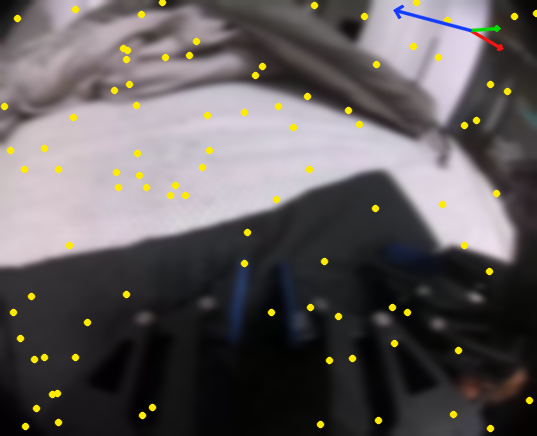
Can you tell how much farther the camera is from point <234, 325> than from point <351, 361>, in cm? Approx. 2.4 centimetres
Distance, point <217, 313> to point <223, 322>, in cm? Approx. 0.5 centimetres
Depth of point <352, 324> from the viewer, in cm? Approx. 6.6 centimetres
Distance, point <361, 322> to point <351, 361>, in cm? Approx. 2.1 centimetres
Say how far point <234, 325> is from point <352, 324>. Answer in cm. Approx. 4.6 centimetres
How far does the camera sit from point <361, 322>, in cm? Approx. 6.6 centimetres
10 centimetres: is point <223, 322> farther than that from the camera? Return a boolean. False
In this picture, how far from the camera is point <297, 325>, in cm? Approx. 7.0 centimetres
